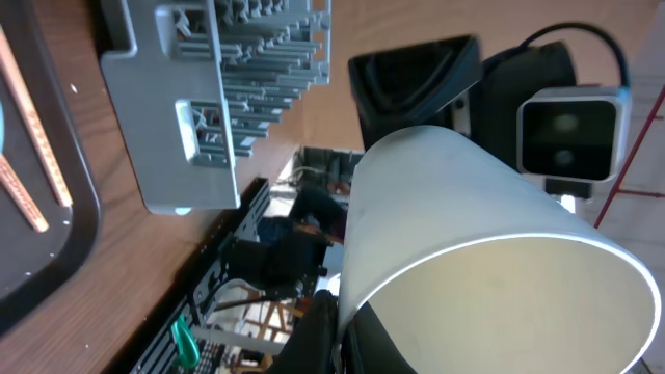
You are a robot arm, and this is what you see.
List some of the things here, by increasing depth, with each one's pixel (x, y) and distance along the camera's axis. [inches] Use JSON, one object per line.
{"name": "wooden chopstick", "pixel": [9, 180], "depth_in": 8.3}
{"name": "wooden chopstick", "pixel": [48, 166], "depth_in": 9.2}
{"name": "black tray", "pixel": [33, 265], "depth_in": 9.3}
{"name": "gray metal dish rack", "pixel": [192, 85], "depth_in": 10.8}

